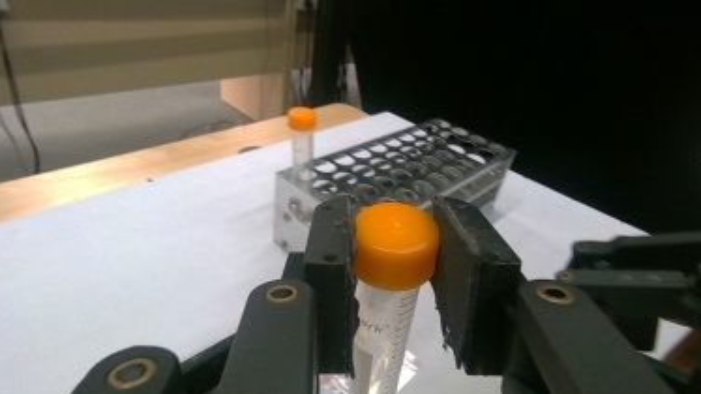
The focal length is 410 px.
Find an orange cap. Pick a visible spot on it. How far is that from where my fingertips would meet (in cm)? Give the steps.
Where the fingertips would meet: at (386, 232), depth: about 11.2 cm
Orange cap: at (396, 227), depth: about 9.5 cm
Forward = object depth - fingertip depth = 9.5 - 11.2 = -1.7 cm
Right of the fingertips: about 0.1 cm
Down from the fingertips: about -0.1 cm
Total distance = sqrt(forward^2 + right^2 + down^2) = sqrt((-1.7)^2 + 0.1^2 + (-0.1)^2) = 1.7 cm
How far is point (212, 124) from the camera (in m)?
2.130
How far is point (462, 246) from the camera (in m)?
0.082
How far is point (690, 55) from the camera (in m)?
0.774
